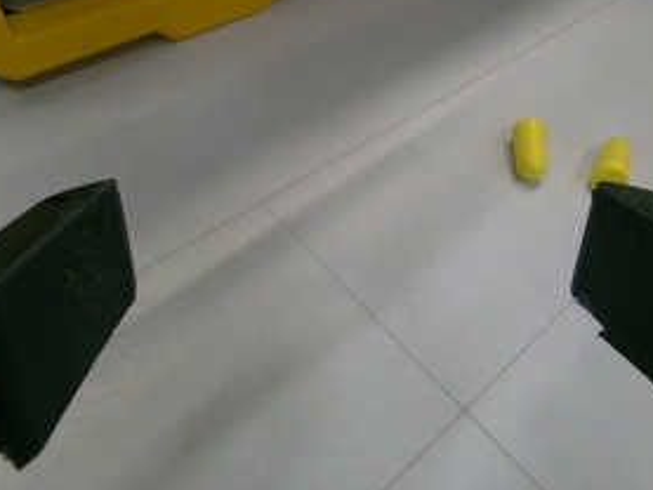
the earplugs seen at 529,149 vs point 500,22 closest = the earplugs seen at 529,149
